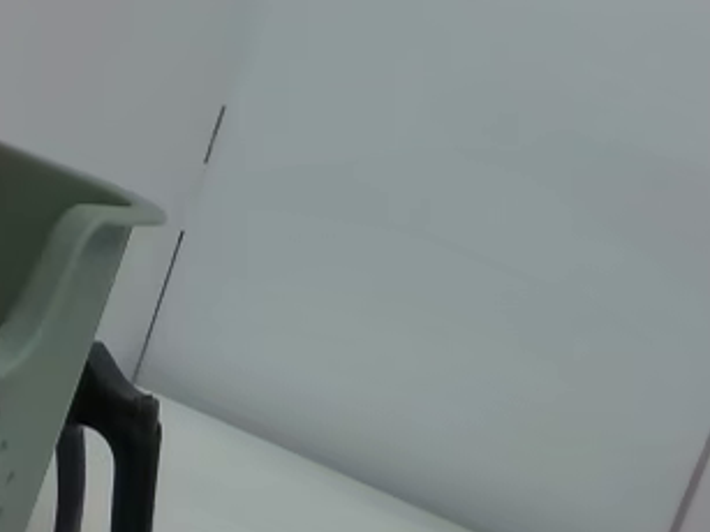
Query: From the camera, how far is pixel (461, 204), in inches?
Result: 36.2 inches from the camera.
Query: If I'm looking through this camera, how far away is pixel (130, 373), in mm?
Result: The camera is 989 millimeters from pixel (130, 373).
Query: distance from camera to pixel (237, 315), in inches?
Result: I'd say 38.1 inches.
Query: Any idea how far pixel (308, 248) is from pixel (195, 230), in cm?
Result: Looks like 8.5 centimeters.
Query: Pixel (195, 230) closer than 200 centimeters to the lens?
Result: yes
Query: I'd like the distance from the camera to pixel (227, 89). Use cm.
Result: Approximately 96.7 centimeters.
